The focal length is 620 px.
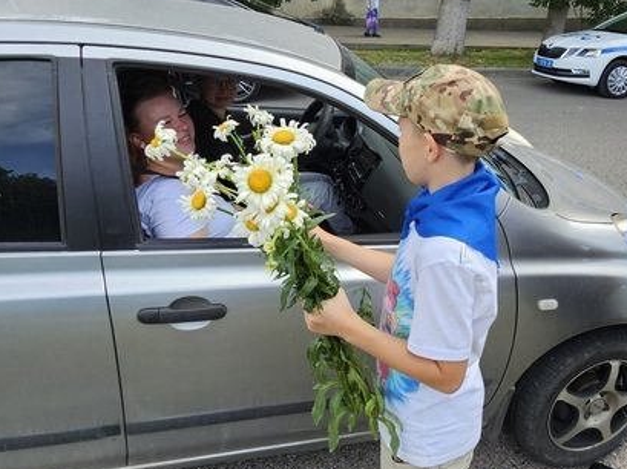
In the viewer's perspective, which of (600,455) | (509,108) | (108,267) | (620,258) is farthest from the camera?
(509,108)

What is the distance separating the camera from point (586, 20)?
14.3 metres

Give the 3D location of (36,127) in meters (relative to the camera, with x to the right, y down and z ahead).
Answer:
(-0.78, -0.30, 1.70)

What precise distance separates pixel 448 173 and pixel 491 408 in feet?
4.16

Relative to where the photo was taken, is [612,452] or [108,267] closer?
[108,267]

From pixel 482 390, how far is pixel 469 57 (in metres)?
12.4

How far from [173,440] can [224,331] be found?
447 millimetres

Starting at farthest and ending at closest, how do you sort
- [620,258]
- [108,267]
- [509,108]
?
[509,108]
[620,258]
[108,267]

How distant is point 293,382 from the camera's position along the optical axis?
2.02 meters

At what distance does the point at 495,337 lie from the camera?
2.13 m

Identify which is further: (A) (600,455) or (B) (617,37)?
(B) (617,37)

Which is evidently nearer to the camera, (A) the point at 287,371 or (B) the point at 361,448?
(A) the point at 287,371

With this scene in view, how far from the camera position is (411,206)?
1421mm

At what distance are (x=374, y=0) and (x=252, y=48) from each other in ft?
50.5

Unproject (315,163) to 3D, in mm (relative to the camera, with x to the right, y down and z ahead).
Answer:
(4, -343, 2963)

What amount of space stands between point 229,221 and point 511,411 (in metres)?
1.35

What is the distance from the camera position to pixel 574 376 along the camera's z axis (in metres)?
2.32

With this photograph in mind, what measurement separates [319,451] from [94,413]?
995 millimetres

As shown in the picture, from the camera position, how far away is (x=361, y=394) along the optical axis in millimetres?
1558

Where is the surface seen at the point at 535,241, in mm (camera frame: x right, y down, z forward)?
(744, 23, 2093)

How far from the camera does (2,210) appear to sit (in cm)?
170

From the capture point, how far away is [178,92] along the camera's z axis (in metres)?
2.68

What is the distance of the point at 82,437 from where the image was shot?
189 centimetres
